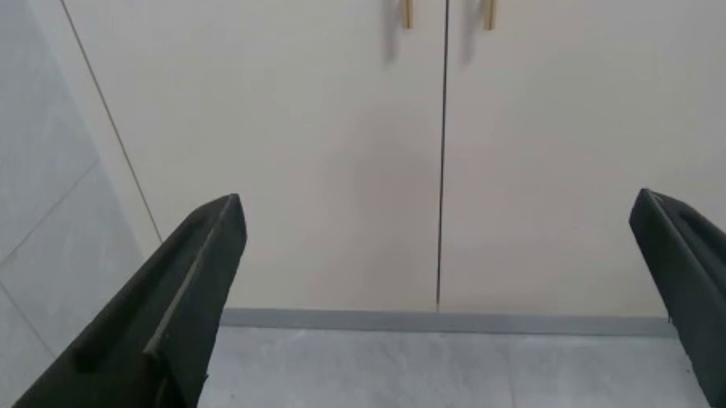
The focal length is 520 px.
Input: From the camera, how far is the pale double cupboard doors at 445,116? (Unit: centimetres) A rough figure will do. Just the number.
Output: 61
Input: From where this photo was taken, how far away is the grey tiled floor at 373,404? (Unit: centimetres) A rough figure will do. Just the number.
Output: 83
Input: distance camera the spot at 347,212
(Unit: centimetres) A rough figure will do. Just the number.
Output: 71
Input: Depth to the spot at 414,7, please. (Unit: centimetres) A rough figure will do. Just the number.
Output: 53
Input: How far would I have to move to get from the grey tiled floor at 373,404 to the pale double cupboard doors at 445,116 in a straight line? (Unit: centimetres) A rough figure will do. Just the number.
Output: 49
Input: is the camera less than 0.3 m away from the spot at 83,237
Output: No
